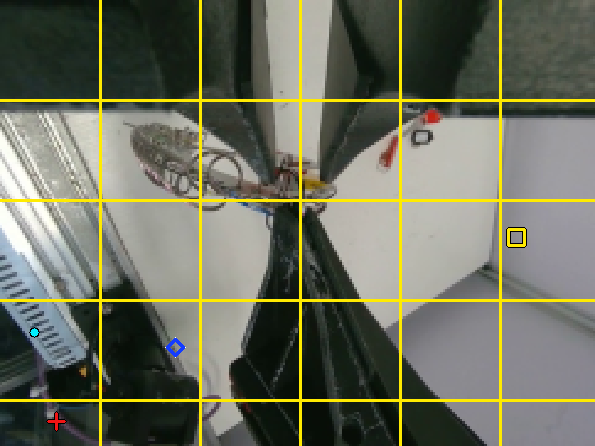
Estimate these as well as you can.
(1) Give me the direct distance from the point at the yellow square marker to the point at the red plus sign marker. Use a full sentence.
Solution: The distance separating the point at the yellow square marker and the point at the red plus sign marker is roughly 89.4 centimeters.
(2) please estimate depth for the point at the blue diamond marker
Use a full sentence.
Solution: The z-distance from the camera to the point at the blue diamond marker is 49.8 centimeters.
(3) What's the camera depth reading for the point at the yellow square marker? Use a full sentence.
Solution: From the viewpoint of this photo, the point at the yellow square marker is 81.1 centimeters away.
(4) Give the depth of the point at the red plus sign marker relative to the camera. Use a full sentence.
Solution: The camera is separated from the point at the red plus sign marker by 44.4 centimeters.
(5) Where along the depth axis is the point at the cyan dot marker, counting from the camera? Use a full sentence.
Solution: The point at the cyan dot marker sits 39.8 centimeters from the camera.
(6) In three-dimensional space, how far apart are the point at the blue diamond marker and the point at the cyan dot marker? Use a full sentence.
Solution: The actual distance between the point at the blue diamond marker and the point at the cyan dot marker is close to 16.6 centimeters.
